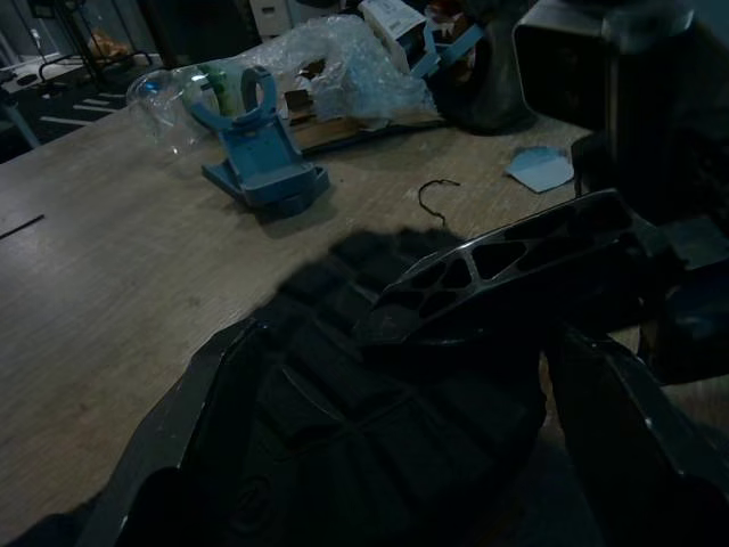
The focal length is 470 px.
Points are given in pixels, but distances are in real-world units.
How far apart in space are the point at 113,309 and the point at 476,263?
235 mm

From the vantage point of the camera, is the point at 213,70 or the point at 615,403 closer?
the point at 615,403

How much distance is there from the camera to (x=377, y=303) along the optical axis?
0.403 feet

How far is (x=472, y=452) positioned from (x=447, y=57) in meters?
0.363

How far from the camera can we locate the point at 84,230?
1.159 feet

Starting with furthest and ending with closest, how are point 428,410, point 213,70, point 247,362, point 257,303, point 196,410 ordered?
point 213,70 → point 257,303 → point 428,410 → point 247,362 → point 196,410

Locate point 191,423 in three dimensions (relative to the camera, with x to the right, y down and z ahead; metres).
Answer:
(-0.026, 0.022, 0.068)

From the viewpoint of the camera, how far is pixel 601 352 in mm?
83

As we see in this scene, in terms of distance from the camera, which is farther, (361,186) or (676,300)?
(361,186)

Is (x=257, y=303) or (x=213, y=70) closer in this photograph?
(x=257, y=303)

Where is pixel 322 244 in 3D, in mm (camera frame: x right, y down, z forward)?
(-28, -16, 284)

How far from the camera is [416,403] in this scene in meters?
0.129

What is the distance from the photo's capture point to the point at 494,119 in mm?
359

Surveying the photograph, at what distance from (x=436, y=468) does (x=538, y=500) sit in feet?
0.154

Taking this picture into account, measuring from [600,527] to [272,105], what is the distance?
347mm

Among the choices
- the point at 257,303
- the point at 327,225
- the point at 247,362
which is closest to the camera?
the point at 247,362

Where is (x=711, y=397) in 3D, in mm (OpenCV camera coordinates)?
(122, 45, 164)

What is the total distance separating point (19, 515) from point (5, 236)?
0.901ft

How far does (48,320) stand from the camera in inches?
10.77

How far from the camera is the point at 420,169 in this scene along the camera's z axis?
1.104 feet

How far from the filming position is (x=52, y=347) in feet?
0.834

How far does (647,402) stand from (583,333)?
0.072ft

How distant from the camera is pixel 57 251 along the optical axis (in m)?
0.335
